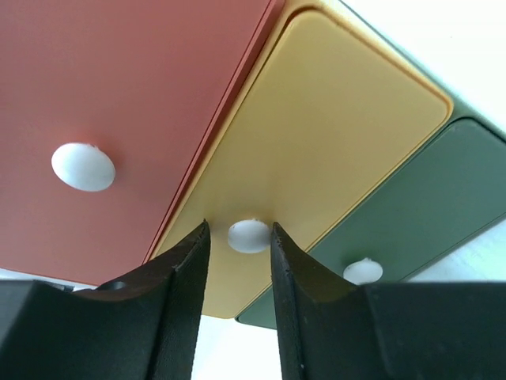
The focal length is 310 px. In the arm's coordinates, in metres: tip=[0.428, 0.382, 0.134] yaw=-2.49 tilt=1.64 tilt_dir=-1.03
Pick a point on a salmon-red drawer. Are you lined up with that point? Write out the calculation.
Salmon-red drawer: at (132, 78)
Spot straight below the gripper: (240, 229)
Offset right in the image ≈ 0.048 m (measured in the arm's xy plane; from this camera angle, the point appears left of the landing spot)
Offset up in the image ≈ 0.001 m
Image right, in the arm's axes = (cos(yaw), sin(yaw)) = (cos(-2.49), sin(-2.49)) = (-0.795, -0.606)
Image up, in the arm's axes = (-sin(yaw), cos(yaw)) = (0.606, -0.795)
Move = offset right · image right + offset up · image up = 0.048 · (-0.795, -0.606) + 0.001 · (0.606, -0.795) = (-0.038, -0.030) m
Goal = tip + move = (0.428, 0.382) + (-0.038, -0.030) = (0.390, 0.352) m
Distance to move = √((-0.038)² + (-0.030)²) = 0.048 m
Lined up (within 0.02 m)? 0.048 ≥ 0.02, so no
